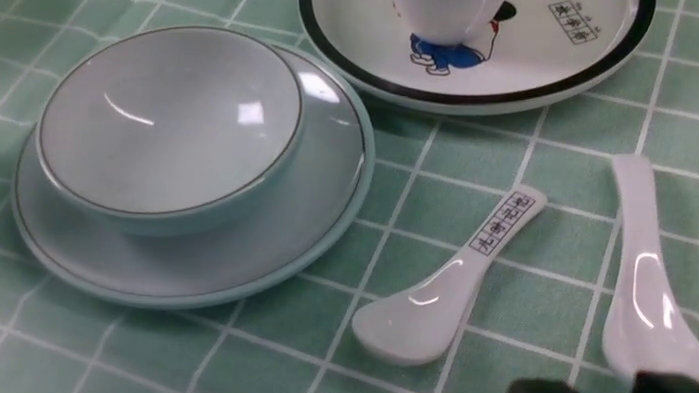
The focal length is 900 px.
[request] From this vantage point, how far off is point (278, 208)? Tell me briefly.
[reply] About 0.430 meters.
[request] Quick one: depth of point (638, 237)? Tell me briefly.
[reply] The camera is 0.421 meters from point (638, 237).
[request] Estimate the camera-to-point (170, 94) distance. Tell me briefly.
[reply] Around 0.447 meters.
